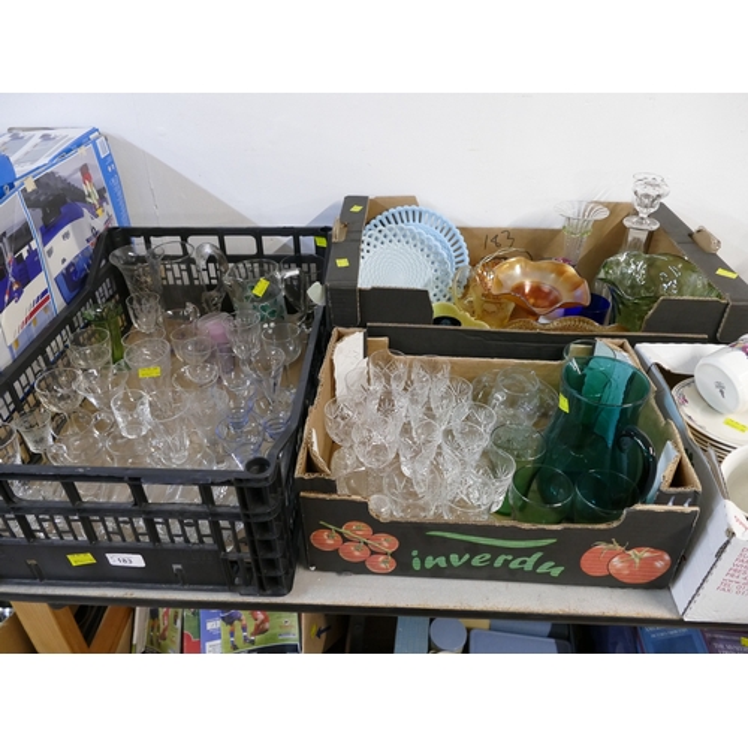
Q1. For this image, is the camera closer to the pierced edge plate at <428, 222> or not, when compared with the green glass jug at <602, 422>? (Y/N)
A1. N

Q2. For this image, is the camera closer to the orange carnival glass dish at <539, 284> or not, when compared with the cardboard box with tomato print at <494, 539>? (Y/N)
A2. N

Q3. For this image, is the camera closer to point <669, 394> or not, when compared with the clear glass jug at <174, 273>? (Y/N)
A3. Y

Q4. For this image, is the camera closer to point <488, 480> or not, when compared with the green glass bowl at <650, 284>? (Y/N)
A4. Y

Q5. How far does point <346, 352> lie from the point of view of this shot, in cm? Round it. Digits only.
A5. 103

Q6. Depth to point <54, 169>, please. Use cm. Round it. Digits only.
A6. 109

